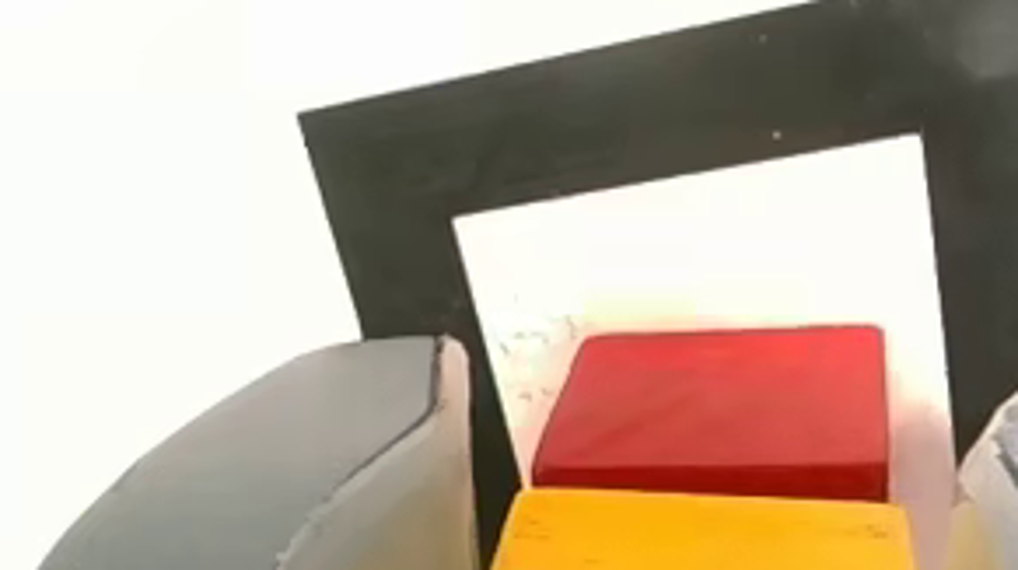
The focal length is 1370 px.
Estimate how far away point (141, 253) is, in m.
0.203
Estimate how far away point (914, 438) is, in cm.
18.6
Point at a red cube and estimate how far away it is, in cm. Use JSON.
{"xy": [771, 414], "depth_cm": 16.1}
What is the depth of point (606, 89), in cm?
17.4
